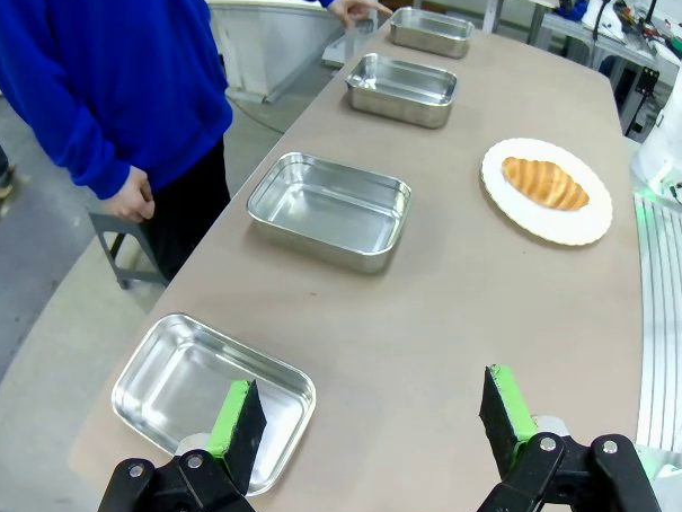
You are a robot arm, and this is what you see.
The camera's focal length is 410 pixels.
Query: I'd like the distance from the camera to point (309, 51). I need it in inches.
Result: 92.9
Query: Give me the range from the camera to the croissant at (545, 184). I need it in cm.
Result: 53.9
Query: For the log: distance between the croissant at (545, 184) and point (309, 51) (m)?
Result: 2.230
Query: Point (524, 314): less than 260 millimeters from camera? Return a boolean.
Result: false
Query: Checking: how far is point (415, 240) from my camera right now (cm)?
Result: 52.0
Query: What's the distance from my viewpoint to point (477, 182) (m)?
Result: 0.586
